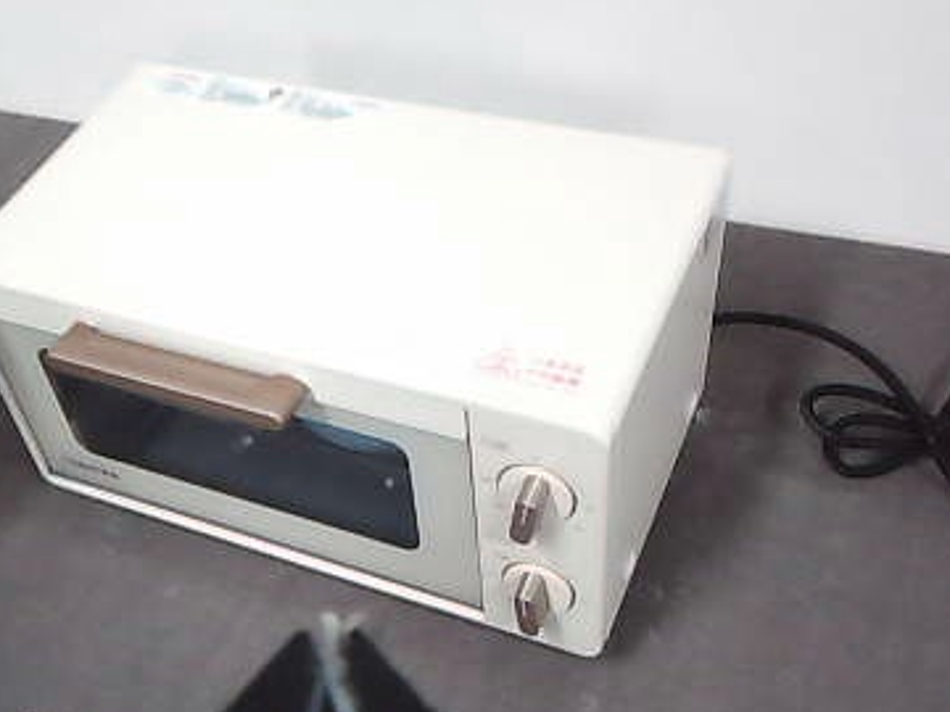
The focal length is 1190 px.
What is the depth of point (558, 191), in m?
0.60
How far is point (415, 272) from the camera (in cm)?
57.6
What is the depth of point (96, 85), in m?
1.04
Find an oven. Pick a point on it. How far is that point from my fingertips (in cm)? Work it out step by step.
Where the fingertips would meet: pixel (331, 658), depth ≈ 13.4 cm
Oven: pixel (391, 196), depth ≈ 61.9 cm
Ahead = object depth − fingertip depth = 61.9 − 13.4 = 48.5 cm
Right of the fingertips ≈ 3.1 cm
Down from the fingertips ≈ -14.7 cm
Total distance = √(ahead² + right² + down²) = √(48.5² + 3.1² + (-14.7)²) = 50.8 cm
